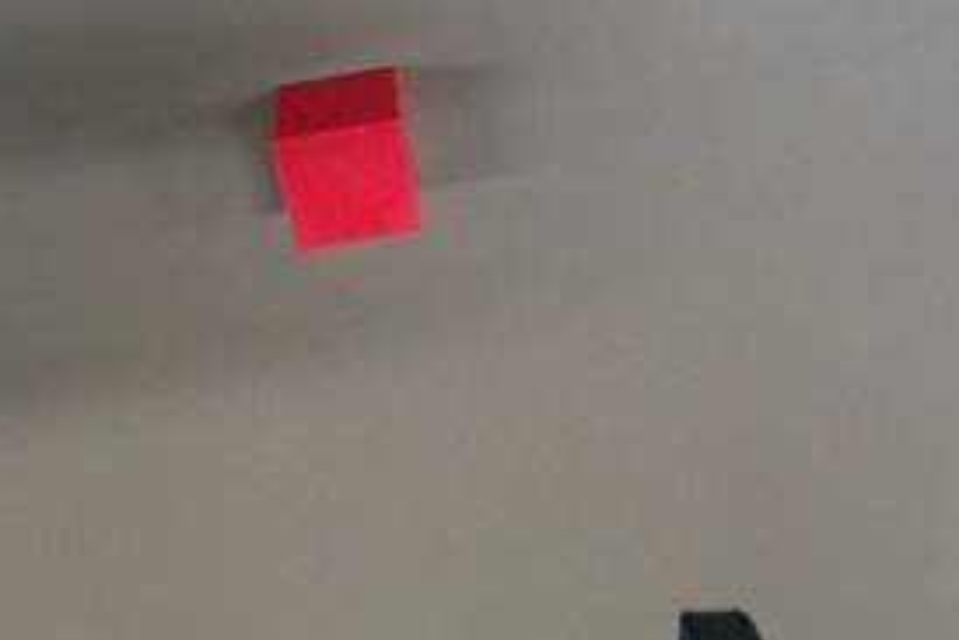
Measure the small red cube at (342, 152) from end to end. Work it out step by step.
True size ≈ 4.6 cm
Opposite edges: (329, 77), (359, 239)
Apparent size = √((359 - 329)² + (239 - 77)²) = 165 px
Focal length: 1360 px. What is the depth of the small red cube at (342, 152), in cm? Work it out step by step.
Distance from the camera = focal length · true size / apparent size = 1360 · 4.6 / 165 = 37.9 cm
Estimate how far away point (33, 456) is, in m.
0.447
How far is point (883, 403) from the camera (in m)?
0.444
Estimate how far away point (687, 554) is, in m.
0.473
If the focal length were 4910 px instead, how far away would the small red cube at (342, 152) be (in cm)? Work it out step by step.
Distance from the camera = focal length · true size / apparent size = 4910 · 4.6 / 165 = 136.9 cm
